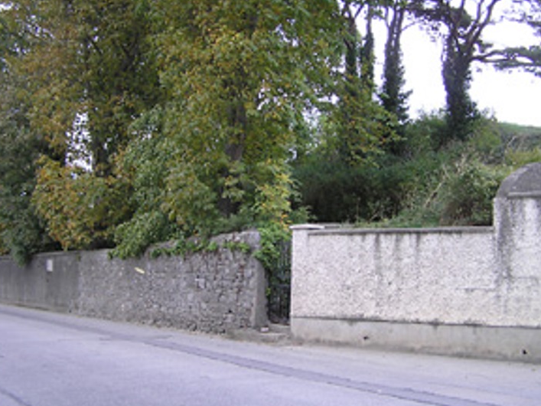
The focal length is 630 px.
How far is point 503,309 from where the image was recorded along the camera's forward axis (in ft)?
33.7

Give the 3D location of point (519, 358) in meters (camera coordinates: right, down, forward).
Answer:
(3.97, 2.48, 10.03)

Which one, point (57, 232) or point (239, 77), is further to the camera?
point (57, 232)

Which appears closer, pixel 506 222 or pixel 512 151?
pixel 506 222

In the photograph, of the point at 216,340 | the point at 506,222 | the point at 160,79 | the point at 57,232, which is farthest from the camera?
the point at 57,232

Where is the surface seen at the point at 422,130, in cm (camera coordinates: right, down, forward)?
(664, -317, 2767)

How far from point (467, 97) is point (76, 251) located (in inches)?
646

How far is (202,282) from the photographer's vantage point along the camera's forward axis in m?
14.7

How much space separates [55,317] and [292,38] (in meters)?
11.5

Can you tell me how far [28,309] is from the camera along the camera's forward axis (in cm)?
2365

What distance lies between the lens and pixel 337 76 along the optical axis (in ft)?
56.0

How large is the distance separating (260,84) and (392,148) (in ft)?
37.6

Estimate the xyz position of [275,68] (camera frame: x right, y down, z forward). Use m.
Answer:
(0.10, -3.07, 14.46)

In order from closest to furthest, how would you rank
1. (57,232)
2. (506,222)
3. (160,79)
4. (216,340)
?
1. (506,222)
2. (216,340)
3. (160,79)
4. (57,232)

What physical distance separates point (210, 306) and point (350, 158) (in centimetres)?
840

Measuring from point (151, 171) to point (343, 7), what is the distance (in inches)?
285

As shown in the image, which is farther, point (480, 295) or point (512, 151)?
point (512, 151)

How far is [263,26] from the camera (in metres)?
14.6

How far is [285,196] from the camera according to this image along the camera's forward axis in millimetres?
14405

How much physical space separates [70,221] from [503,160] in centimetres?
1245

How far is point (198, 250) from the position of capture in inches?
586

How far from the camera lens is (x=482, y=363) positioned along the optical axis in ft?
32.9

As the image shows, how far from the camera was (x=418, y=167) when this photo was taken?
19615 millimetres
